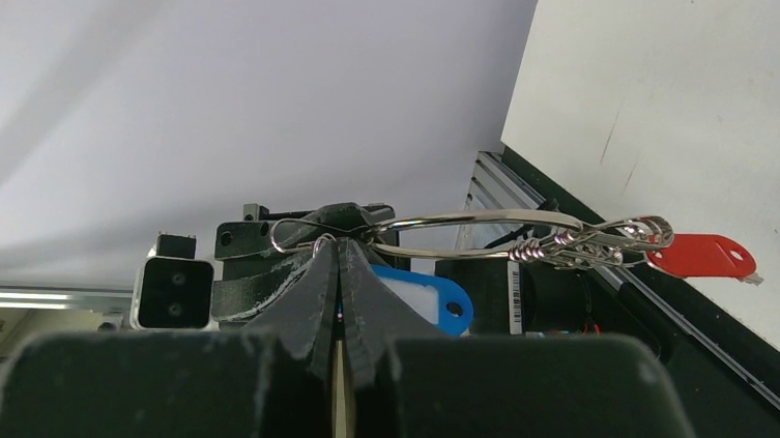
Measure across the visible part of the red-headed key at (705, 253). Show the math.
Actual size ≈ 1.6 cm
Edge pixels: (703, 276), (707, 235)
Size in the image = √((707 − 703)² + (276 − 235)²) = 41 px
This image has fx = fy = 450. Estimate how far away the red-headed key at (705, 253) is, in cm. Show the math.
Distance = focal length × actual size / size in the image = 450 × 1.6 / 41 = 17.6 cm
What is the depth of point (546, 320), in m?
0.406
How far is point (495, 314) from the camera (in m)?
0.387
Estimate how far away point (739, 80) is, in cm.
29.0
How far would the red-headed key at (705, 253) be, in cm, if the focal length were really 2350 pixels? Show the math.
Distance = focal length × actual size / size in the image = 2350 × 1.6 / 41 = 91.7 cm
